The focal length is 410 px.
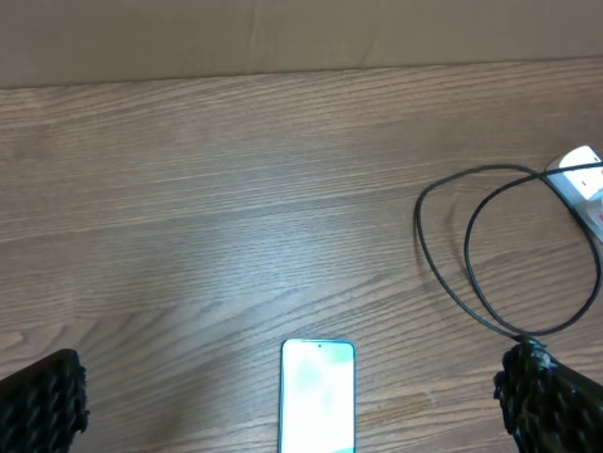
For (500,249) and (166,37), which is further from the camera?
(500,249)

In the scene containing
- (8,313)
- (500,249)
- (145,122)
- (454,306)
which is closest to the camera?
(8,313)

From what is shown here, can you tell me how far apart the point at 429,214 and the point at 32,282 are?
16.98 inches

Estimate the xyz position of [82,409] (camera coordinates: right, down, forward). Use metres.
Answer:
(-0.049, 0.041, 0.088)

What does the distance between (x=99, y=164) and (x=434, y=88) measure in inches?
16.46

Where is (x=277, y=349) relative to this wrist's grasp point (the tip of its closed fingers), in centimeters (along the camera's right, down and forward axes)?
(-2.0, 9.1, 32.0)

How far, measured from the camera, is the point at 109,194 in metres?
0.415

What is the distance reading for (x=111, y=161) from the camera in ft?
1.387

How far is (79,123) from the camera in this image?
0.425m

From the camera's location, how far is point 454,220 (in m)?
0.497

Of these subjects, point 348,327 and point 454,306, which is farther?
point 454,306

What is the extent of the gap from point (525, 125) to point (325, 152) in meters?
0.286

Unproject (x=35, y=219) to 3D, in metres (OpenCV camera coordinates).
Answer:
(-0.266, -0.007, 0.393)

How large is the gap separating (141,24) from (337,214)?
273mm

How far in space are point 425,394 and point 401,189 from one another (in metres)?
0.229

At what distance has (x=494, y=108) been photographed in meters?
0.553

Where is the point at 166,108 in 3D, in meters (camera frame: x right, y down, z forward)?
(-0.152, -0.132, 0.451)

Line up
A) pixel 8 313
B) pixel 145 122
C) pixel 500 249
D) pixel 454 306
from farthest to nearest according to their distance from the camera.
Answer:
1. pixel 500 249
2. pixel 454 306
3. pixel 145 122
4. pixel 8 313

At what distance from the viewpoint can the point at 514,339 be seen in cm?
47.7

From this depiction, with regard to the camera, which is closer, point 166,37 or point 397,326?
point 166,37

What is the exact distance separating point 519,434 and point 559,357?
0.482m

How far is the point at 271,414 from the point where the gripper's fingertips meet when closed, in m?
0.341

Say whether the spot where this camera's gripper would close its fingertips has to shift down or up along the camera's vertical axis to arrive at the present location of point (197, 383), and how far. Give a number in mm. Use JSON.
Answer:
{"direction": "down", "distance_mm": 118}

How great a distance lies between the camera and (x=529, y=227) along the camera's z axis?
20.43 inches

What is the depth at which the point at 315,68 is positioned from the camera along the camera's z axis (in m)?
0.497

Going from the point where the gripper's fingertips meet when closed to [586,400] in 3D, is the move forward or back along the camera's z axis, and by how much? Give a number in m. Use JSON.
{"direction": "back", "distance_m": 0.021}

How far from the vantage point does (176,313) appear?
402 millimetres
